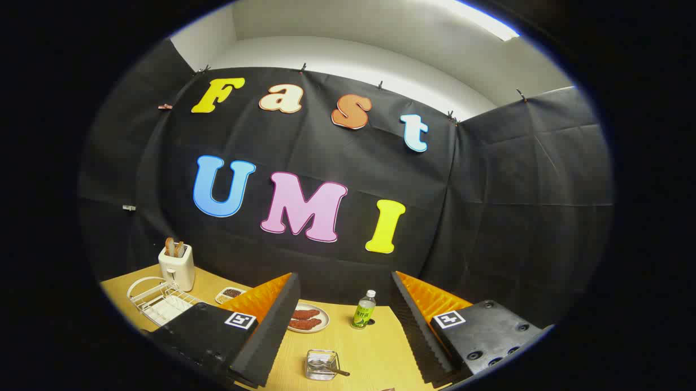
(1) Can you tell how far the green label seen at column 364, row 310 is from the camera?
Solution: Around 51.8 centimeters
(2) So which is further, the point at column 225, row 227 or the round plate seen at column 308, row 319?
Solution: The point at column 225, row 227
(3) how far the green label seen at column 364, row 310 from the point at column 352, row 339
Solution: Around 14.7 centimeters
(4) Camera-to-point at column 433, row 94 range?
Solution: Around 110.7 centimeters
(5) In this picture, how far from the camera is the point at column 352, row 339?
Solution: Around 45.2 centimeters
